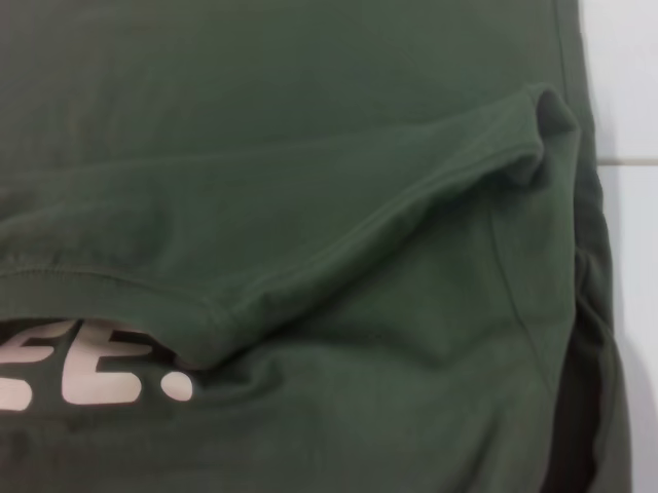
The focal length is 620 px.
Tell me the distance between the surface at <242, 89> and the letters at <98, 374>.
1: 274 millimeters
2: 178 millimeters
2

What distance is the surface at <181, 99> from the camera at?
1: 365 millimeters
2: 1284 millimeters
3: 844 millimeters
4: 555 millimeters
1

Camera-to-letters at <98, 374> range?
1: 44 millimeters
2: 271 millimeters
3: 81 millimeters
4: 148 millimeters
2

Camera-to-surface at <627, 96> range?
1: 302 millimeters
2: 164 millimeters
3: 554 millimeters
1

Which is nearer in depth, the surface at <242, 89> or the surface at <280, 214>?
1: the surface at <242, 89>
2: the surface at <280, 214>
2

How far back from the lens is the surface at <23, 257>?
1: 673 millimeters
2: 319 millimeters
2

